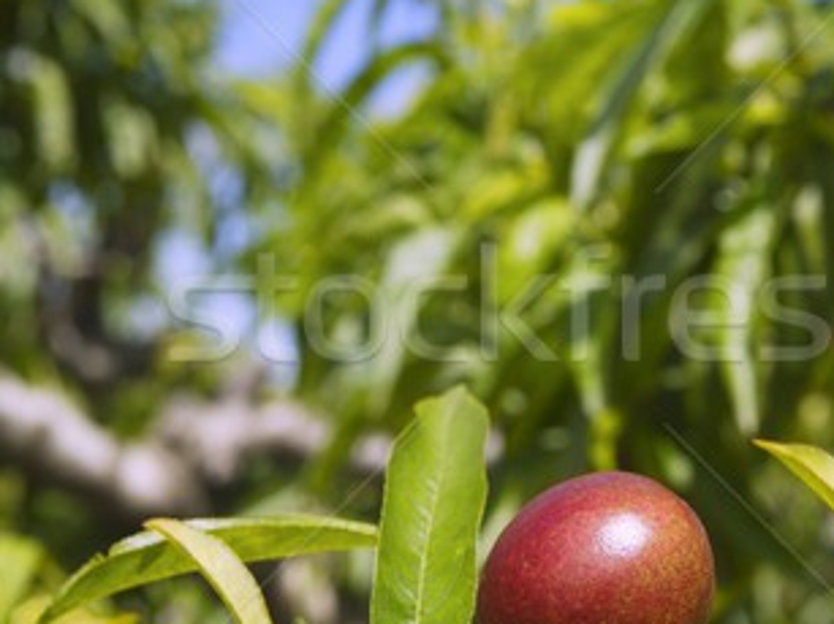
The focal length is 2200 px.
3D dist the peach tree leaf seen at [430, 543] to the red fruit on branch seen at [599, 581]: 4.9 centimeters.
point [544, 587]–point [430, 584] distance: 3.3 centimeters.
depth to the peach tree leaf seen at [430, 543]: 47.4 centimeters.
